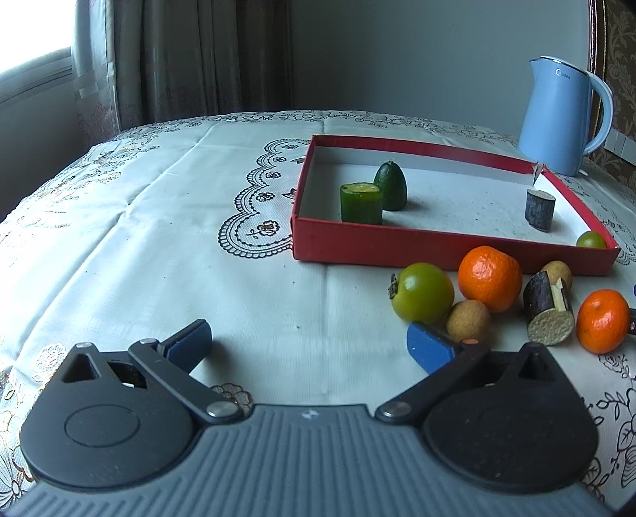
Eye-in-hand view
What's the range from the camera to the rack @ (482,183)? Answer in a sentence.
I don't see a rack.

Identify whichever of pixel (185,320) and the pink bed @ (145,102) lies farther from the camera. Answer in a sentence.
This image doesn't seem to have a pink bed in it.

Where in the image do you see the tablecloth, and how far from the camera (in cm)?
(159,239), 21.9 cm

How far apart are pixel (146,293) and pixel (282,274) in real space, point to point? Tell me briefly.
About 9.2 cm apart.

